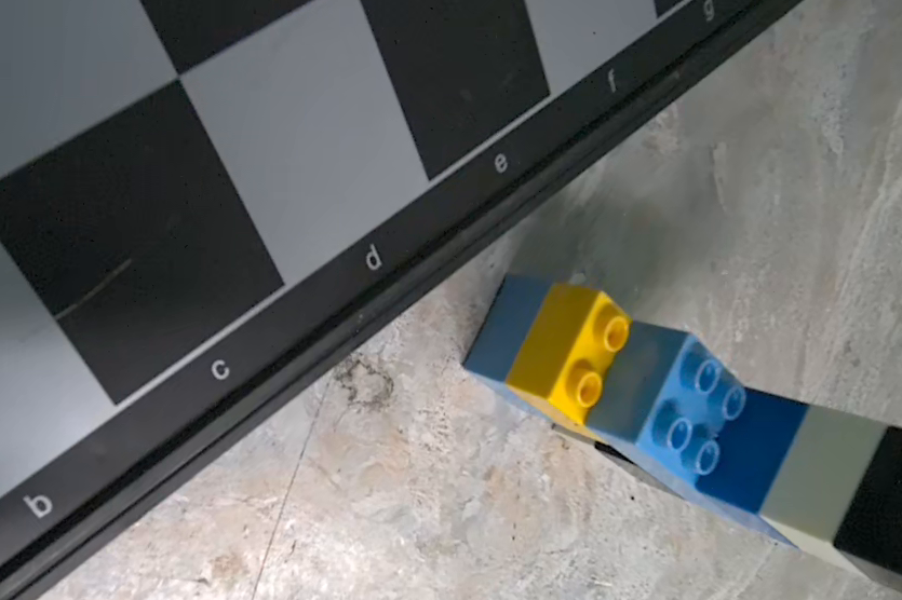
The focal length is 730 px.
To check whether a tray fits between them, you run a ruler from the blue brick at <757, 440> toward the yellow studded plastic brick at <577, 337>. Which way in the picture does it point, right or left?
Answer:
Left.
If a crop box centered on the blue brick at <757, 440> were slid until it was centered on the yellow studded plastic brick at <577, 337>, would it slide left or right?
Answer:
Left.
